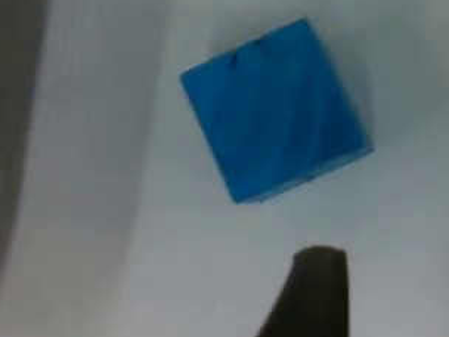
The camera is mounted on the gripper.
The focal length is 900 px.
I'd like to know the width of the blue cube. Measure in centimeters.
4.8 cm.
